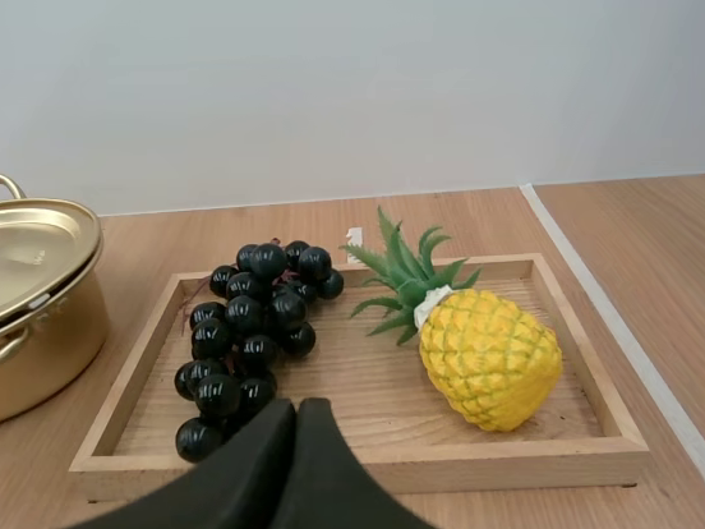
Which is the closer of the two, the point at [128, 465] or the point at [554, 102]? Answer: It's the point at [128, 465].
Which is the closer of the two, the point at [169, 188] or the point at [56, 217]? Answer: It's the point at [56, 217].
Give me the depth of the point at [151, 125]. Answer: The depth is 449 mm.
